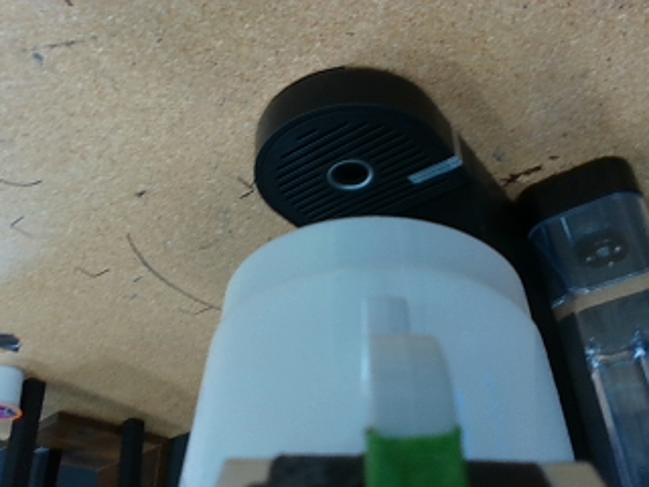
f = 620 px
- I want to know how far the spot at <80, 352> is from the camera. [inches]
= 25.1
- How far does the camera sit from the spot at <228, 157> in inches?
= 15.9
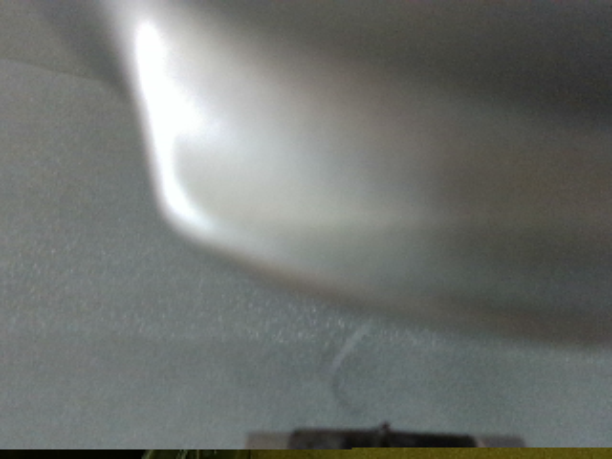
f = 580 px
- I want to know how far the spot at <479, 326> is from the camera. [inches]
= 10.5
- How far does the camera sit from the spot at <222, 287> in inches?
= 10.5
